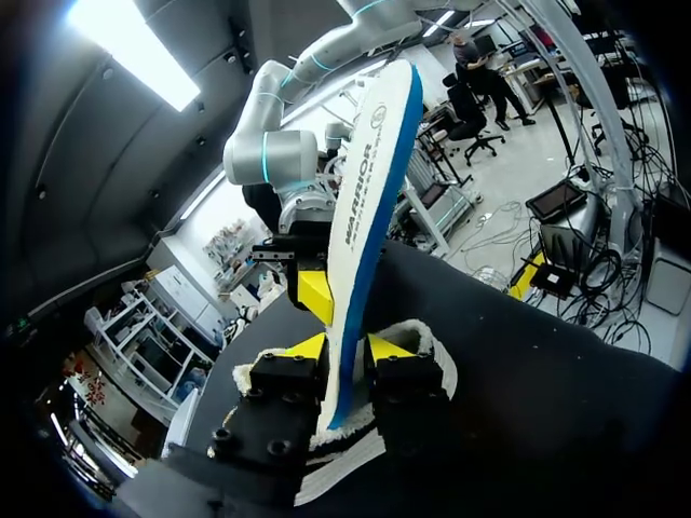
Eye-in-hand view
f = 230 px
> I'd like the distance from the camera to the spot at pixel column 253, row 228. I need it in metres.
4.603 metres
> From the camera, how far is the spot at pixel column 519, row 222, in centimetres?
119.4 centimetres
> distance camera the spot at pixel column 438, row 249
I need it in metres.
1.576 metres
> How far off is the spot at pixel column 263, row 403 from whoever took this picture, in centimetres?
6.4 centimetres
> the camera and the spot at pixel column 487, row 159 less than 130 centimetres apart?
no
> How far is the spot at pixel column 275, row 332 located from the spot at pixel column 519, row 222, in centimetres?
154.0 centimetres
